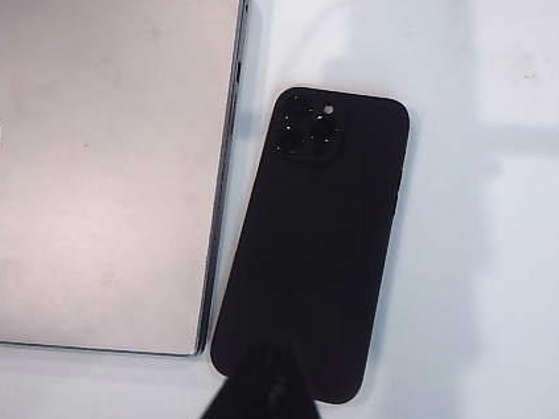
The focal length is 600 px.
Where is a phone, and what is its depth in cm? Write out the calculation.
Position in the image: (317, 239)
Edge pixels: (243, 227), (384, 256)
Apparent size = √((384 - 243)² + (256 - 227)²) = 144 px
Physical size ≈ 7.6 cm
Depth = focal length · physical size / apparent size = 600 · 7.6 / 144 = 31.7 cm
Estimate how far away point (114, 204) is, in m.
0.338
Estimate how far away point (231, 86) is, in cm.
35.4
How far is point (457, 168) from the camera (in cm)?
33.1
